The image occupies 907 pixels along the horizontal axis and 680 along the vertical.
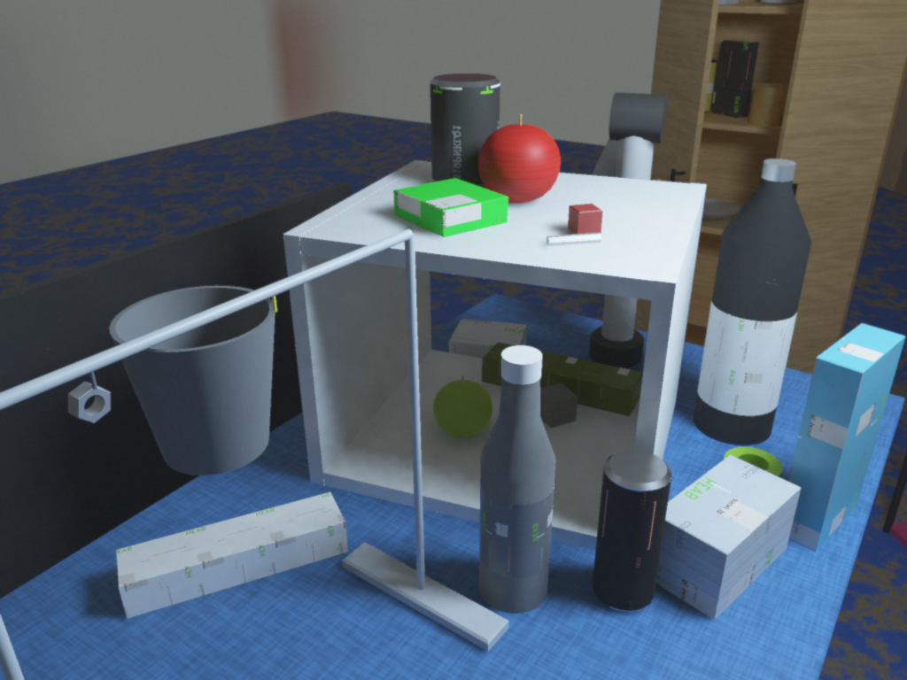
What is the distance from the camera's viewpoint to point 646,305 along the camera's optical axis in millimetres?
2139

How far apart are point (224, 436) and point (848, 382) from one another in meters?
0.50

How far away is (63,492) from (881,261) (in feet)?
11.23

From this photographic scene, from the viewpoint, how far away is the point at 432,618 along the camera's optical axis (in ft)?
2.10

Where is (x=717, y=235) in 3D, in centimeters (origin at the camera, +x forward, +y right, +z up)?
(224.3, 77.5, 30.5)

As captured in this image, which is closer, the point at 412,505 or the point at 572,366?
the point at 412,505

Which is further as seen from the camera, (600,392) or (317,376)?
(600,392)

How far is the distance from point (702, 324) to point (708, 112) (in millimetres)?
583

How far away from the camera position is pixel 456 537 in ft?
2.40

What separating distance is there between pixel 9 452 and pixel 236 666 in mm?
548

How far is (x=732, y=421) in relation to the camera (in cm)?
85.7

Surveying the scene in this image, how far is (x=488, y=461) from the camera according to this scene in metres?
0.60

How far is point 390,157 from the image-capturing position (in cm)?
525.6

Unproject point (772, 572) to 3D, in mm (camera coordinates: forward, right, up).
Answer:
(688, 287, -209)

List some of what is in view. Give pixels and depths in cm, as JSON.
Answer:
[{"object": "bottle", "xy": [753, 312], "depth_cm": 79.6}, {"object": "cube", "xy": [585, 219], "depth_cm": 67.3}]

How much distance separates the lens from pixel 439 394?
841 mm

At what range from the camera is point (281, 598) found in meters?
0.66

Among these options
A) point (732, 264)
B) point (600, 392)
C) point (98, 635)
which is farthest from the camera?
point (600, 392)
